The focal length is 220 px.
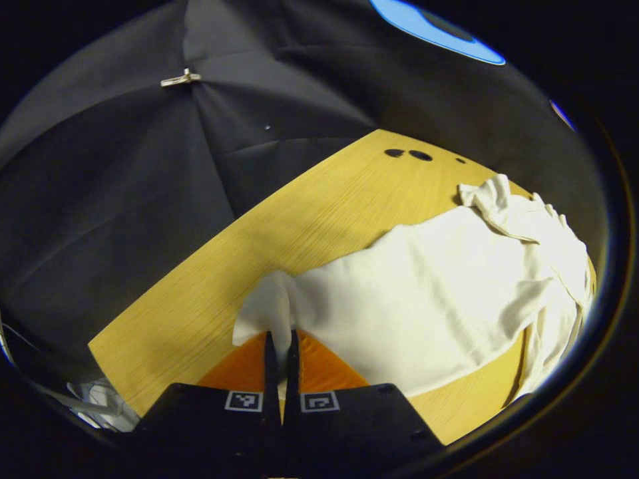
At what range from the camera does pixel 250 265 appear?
19.2 cm

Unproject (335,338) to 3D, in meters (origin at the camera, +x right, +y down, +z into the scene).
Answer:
(0.013, 0.077, 0.133)

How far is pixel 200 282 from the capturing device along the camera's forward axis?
0.17 metres

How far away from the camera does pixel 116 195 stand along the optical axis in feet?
0.96

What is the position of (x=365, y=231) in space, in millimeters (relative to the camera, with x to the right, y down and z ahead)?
(51, -10, 233)

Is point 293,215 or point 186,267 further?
point 293,215

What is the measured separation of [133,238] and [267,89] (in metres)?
0.53

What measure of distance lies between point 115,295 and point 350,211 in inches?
24.23

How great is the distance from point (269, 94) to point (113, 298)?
738 mm

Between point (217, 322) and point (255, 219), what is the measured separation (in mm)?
141

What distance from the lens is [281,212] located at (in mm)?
251

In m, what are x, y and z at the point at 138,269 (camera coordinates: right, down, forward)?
(-0.455, 0.087, 0.394)

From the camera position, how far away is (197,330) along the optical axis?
0.14 metres

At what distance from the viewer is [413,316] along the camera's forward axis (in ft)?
0.49

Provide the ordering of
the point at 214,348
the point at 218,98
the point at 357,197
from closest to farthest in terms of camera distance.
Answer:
the point at 214,348 → the point at 357,197 → the point at 218,98

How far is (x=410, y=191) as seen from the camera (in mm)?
295

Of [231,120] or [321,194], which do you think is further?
[231,120]

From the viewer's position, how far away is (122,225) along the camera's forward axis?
12.94 inches

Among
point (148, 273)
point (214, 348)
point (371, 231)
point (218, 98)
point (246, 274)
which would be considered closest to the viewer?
point (214, 348)

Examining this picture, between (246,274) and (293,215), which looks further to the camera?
(293,215)

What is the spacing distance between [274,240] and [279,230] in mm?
17

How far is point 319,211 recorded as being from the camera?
0.838ft

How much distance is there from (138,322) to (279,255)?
163 millimetres
